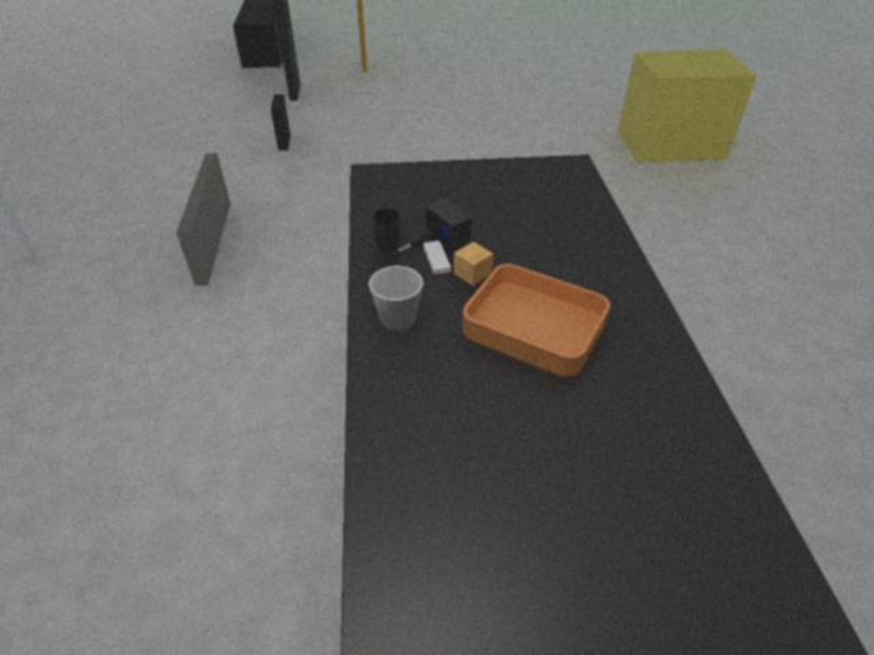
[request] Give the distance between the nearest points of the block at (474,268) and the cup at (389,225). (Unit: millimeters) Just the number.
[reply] 140
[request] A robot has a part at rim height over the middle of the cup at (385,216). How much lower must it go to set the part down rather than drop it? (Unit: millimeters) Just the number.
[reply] 60
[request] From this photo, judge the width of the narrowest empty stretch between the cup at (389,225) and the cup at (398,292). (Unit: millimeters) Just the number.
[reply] 157
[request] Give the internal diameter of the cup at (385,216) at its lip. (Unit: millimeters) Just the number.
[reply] 53
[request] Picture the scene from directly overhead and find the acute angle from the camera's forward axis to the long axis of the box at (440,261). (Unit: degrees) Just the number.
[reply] 14
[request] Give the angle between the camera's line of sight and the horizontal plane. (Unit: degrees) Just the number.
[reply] 44
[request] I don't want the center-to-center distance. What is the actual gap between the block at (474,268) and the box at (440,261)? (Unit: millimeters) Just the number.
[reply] 9
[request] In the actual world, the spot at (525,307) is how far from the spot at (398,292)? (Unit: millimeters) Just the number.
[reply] 233
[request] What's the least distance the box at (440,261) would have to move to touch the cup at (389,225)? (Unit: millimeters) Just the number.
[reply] 49
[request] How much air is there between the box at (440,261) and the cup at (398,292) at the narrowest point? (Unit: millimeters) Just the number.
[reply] 106
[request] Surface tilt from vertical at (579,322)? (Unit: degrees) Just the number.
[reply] 90
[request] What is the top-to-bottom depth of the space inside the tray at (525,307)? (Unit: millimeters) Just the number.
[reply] 40
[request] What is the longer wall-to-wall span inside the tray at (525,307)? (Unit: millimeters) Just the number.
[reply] 208
